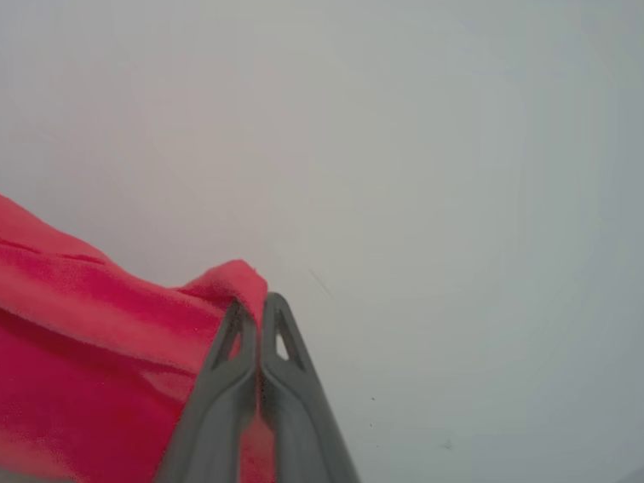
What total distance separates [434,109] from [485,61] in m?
0.05

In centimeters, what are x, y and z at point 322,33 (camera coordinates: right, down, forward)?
(0.1, -14.7, 29.9)

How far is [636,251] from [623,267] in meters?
0.01

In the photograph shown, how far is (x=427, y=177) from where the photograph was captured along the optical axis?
0.30 meters

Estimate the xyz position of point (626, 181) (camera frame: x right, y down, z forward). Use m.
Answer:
(0.200, -0.040, 0.309)

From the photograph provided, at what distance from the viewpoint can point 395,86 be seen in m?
0.30

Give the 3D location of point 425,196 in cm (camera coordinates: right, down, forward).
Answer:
(7.0, -3.1, 30.6)

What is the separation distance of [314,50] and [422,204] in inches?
5.21

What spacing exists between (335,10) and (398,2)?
0.142 ft

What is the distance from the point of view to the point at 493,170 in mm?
306

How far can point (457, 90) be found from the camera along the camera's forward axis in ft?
1.00

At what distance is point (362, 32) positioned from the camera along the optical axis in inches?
11.77

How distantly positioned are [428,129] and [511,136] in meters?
0.05

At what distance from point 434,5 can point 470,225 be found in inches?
6.02

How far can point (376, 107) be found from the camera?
0.30 m

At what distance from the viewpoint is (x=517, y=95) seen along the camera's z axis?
30.5cm

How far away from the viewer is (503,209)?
1.004ft

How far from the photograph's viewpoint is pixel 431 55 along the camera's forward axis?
302mm
